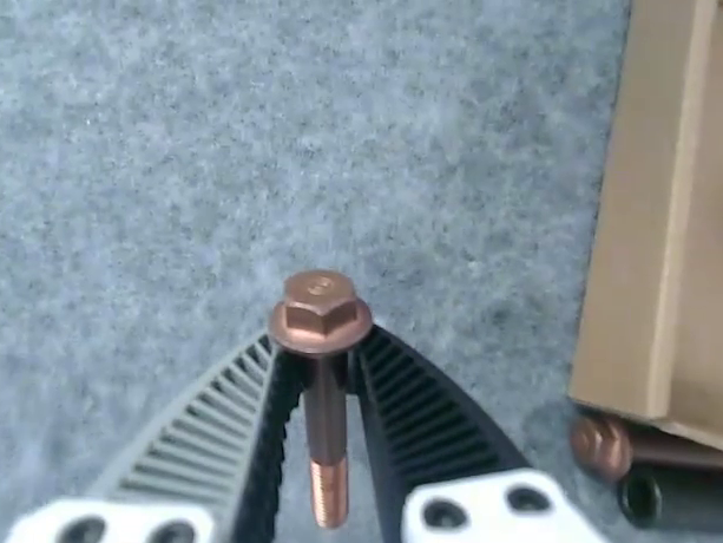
Question: depth of the surface at 44,416
[m]
Answer: around 0.147 meters

Question: depth of the surface at 217,187
[m]
Answer: around 0.158 meters

Question: depth of the surface at 280,180
[m]
Answer: around 0.160 meters

